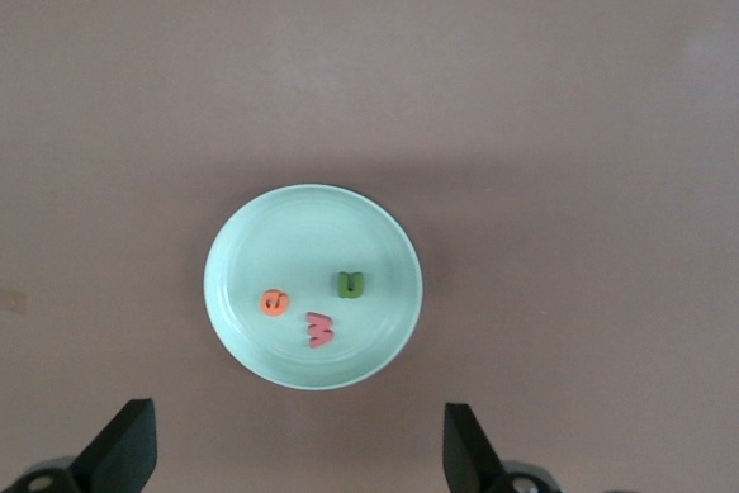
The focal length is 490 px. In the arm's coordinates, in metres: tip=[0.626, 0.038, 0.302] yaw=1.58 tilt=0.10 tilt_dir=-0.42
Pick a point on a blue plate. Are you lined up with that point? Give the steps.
Blue plate: at (289, 241)
Spot straight below the gripper: (335, 232)
Offset right in the image ≈ -0.043 m
Offset up in the image ≈ -0.009 m
Image right, in the arm's axes = (cos(yaw), sin(yaw)) = (cos(1.58), sin(1.58)) = (-0.009, 1.000)
Image up, in the arm's axes = (-sin(yaw), cos(yaw)) = (-1.000, -0.009)
Move = offset right × image right + offset up × image up = -0.043 × (-0.009, 1.000) + (-0.009) × (-1.000, -0.009) = (0.009, -0.043) m
New position = tip + move = (0.626, 0.038) + (0.009, -0.043) = (0.635, -0.005) m
Length of the move = √(0.009² + (-0.043)²) = 0.044 m
Lined up (within 0.02 m)? 0.044 ≥ 0.02, so no
